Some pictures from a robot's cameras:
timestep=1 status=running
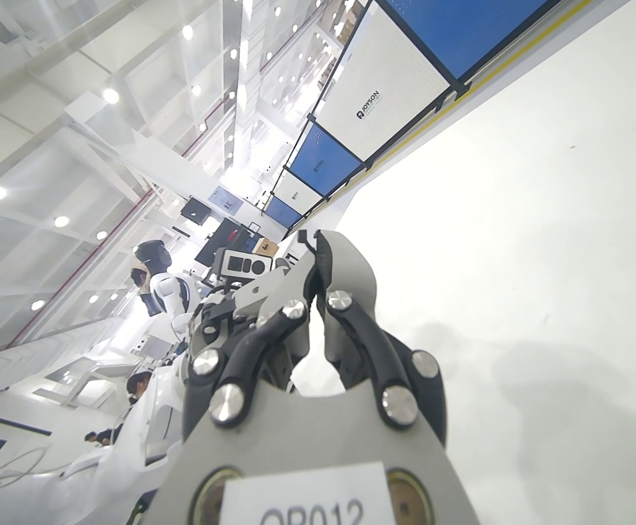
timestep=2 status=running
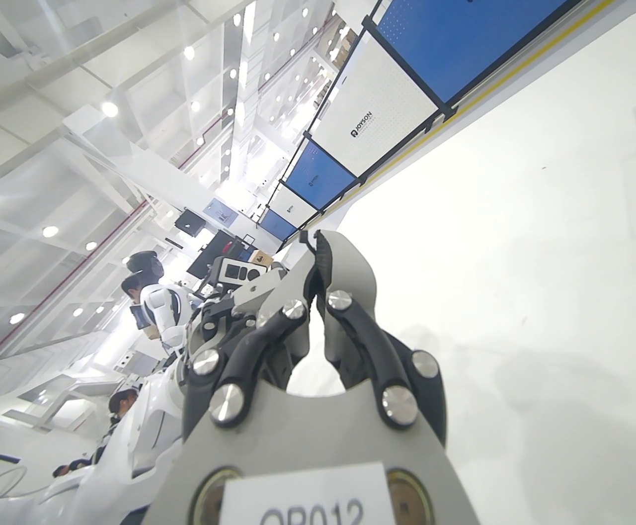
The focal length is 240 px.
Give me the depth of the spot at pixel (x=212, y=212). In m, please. Its depth is about 4.86 meters.
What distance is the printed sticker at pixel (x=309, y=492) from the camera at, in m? Approximately 0.05 meters.
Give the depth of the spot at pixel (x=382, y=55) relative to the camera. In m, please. Estimated at 1.97 meters.
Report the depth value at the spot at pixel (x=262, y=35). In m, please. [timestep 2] That's 5.00 meters.
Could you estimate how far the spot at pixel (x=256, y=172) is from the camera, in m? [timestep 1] Depth: 6.25 meters.
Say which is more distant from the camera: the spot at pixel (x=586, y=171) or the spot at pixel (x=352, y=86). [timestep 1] The spot at pixel (x=352, y=86) lies farther out.
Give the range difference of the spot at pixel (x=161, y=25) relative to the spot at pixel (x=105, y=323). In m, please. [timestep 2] Around -1.21 meters, I think.
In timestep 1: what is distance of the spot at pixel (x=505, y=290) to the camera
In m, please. That's 0.20 meters.
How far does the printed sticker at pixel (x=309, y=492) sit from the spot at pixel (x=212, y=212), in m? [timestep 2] About 5.45 meters.
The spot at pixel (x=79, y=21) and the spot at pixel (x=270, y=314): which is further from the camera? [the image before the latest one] My answer is the spot at pixel (x=79, y=21).
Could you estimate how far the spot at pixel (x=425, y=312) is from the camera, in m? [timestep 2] I'd say 0.26 meters.
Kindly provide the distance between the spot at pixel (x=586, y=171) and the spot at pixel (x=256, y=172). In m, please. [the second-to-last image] I'd say 6.73 meters.
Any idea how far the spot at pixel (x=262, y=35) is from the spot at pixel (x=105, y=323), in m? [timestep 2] About 7.84 meters, straight-line.
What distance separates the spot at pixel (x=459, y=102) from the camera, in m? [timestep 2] Its depth is about 2.08 meters.
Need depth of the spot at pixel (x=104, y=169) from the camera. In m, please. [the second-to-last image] Depth: 4.67 meters.
